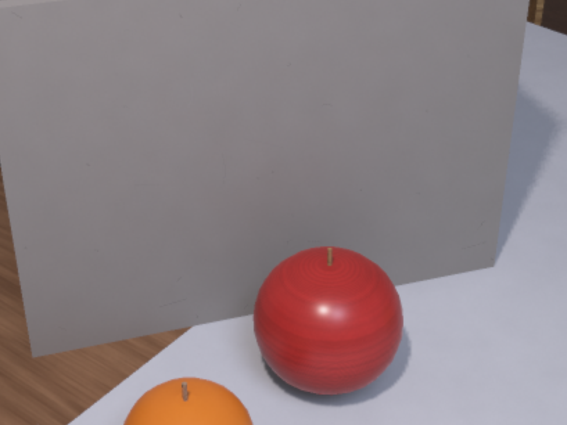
Depth estimate for the spot at (x=212, y=3), please. A rough figure will do.
roughly 21 in

Check: the spot at (x=64, y=231) nearer than 47 in to camera? Write 1 for yes and 0 for no.
1

In this picture, how far from the camera is the spot at (x=153, y=148)? A rough figure will do.
roughly 22 in

Do you think the spot at (x=107, y=141) or the spot at (x=519, y=115) is closer to the camera?
the spot at (x=107, y=141)

Tell me how far into the scene the spot at (x=162, y=396) sits, measured from the camera. A rough figure will do.
roughly 20 in

Taking 9.8 in as the threshold, is the spot at (x=219, y=148) beyond it from the camera? Write 1 for yes and 0 for no.
1

